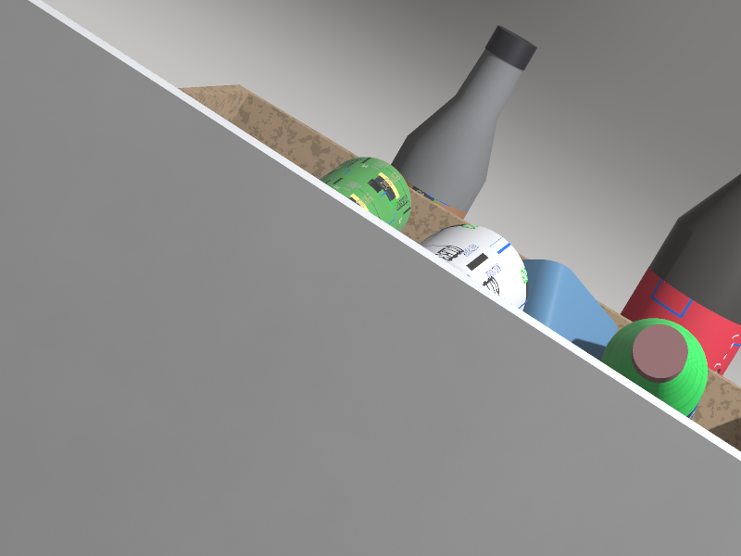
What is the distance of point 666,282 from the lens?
63.29 inches

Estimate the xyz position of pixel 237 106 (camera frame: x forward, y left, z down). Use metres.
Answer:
(1.610, 0.084, -0.108)

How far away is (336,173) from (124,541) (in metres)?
0.36

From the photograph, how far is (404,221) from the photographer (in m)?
1.48

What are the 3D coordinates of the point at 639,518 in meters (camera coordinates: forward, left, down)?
(1.063, -0.112, 0.100)

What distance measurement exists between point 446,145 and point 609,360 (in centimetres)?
28.5

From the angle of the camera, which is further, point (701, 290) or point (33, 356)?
point (701, 290)

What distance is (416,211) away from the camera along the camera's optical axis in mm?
1606

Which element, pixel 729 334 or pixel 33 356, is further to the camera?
pixel 729 334

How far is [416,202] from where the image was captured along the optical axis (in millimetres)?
1605

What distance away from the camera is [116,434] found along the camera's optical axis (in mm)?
1143

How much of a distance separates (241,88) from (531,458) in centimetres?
59.4

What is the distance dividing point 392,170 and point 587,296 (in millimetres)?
135

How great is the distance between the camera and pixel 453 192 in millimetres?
1671

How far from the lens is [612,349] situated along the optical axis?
1.43 m

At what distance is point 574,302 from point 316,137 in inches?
9.22

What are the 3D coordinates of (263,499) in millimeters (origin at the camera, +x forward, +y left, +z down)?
(1119, 47, 97)

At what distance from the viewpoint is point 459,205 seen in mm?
1678

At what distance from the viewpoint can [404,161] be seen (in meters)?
1.68

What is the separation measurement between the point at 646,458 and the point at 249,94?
619mm

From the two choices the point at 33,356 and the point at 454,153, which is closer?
the point at 33,356
